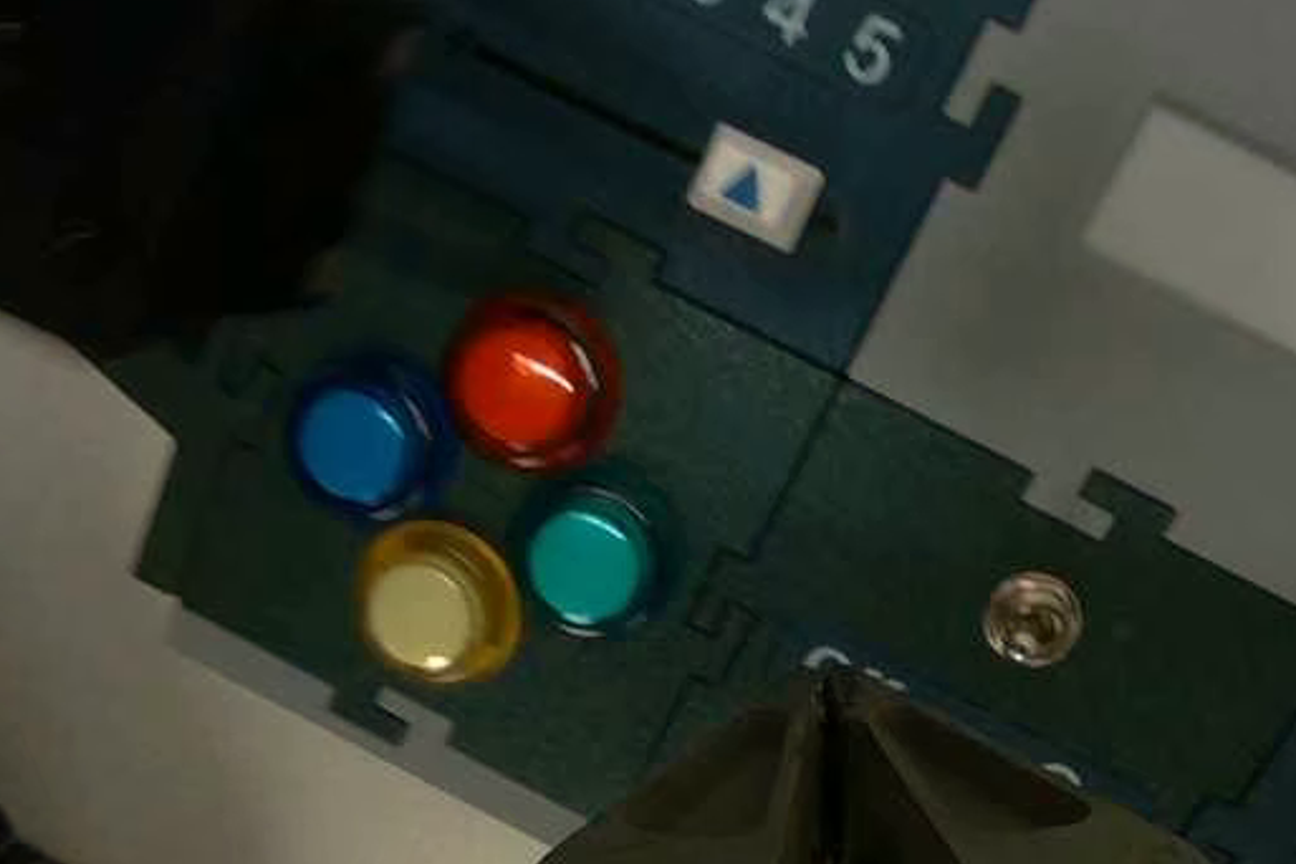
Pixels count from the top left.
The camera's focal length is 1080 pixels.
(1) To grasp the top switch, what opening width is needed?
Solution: around 0.018 meters
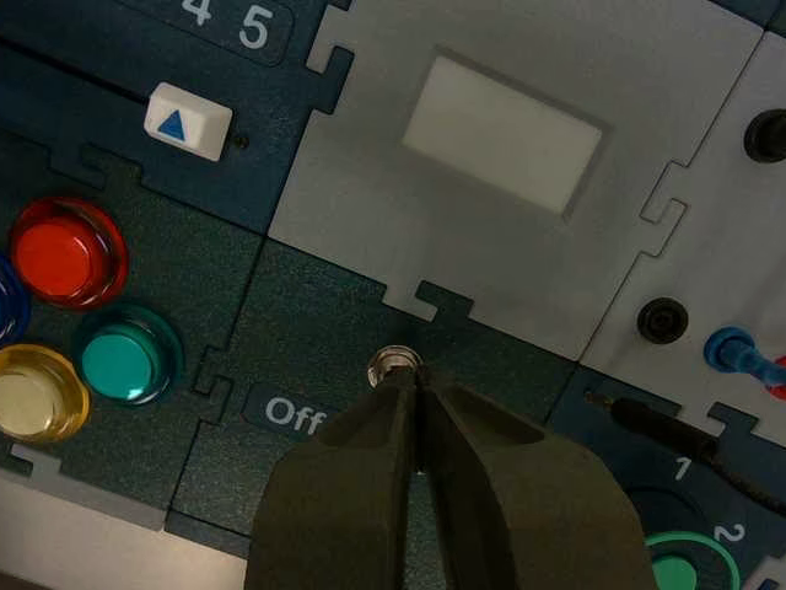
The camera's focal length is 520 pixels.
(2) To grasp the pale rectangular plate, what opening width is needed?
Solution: around 0.025 meters
